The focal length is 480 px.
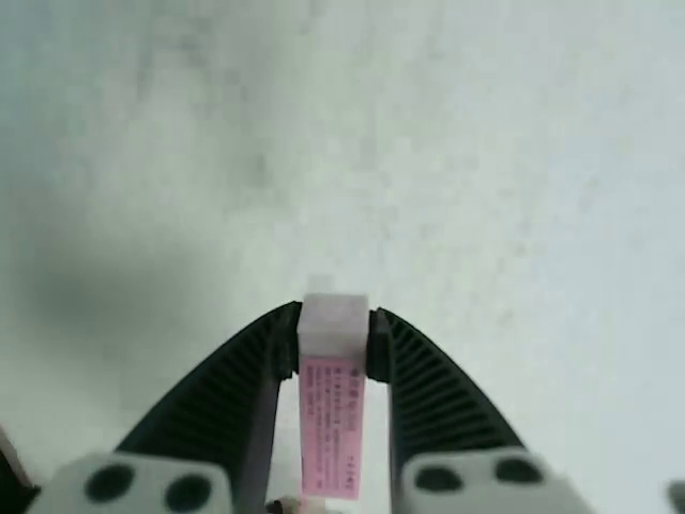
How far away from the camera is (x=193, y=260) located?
0.714 ft

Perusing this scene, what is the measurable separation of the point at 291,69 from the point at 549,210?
0.394ft

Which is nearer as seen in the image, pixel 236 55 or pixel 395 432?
pixel 395 432

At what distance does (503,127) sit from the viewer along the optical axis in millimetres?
191

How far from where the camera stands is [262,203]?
0.676ft

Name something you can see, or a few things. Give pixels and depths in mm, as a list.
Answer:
- pink stick (331, 412): 133 mm

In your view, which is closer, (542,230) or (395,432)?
(395,432)

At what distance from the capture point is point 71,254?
217 mm

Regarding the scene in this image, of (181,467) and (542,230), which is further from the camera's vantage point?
(542,230)

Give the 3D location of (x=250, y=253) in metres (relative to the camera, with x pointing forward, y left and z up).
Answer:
(0.216, 0.045, 0.002)

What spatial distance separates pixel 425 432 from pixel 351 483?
0.065m

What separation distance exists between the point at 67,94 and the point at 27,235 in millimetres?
67

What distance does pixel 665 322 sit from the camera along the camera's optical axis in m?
0.225

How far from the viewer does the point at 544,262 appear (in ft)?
0.701

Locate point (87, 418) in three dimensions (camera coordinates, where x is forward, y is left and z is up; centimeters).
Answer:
(25.5, 13.9, -8.5)

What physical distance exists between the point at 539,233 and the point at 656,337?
8.1 centimetres

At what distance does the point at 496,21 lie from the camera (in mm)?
177

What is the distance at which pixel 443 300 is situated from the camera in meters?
0.222
